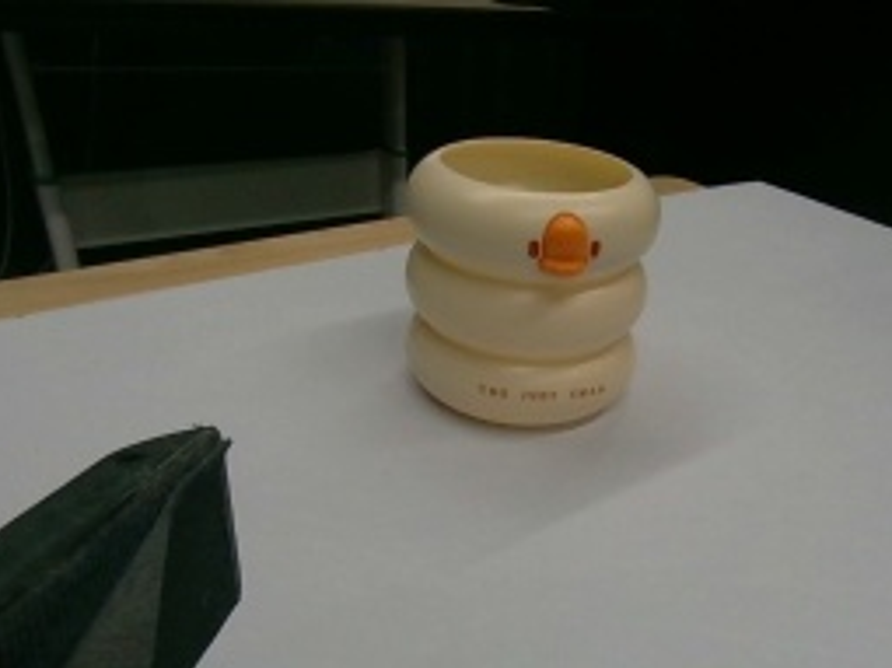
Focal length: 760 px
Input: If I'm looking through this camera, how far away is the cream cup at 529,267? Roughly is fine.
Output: 27 cm
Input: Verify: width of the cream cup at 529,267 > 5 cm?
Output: Yes
